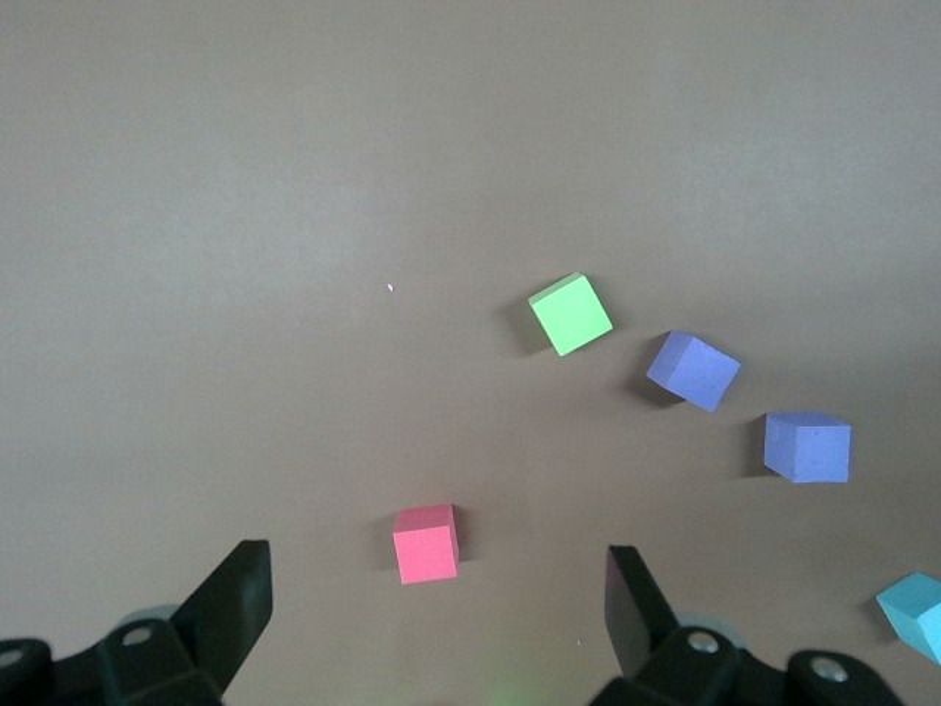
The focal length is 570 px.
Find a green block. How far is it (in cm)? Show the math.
Location: (569, 312)
Edge pixels: (554, 284), (586, 341)
Apparent size = sqrt((586 - 554)^2 + (341 - 284)^2) = 65 px
Physical size ≈ 6.6 cm
Depth = focal length * physical size / apparent size = 570 * 6.6 / 65 = 57.9 cm
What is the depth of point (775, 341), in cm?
63.6
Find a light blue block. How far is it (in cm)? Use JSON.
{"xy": [909, 603], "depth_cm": 65.1}
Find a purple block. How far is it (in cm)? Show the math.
Location: (691, 368)
Edge pixels: (660, 352), (726, 388)
Apparent size = sqrt((726 - 660)^2 + (388 - 352)^2) = 75 px
Physical size ≈ 7.6 cm
Depth = focal length * physical size / apparent size = 570 * 7.6 / 75 = 57.8 cm
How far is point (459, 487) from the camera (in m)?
0.654
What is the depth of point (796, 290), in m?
0.627
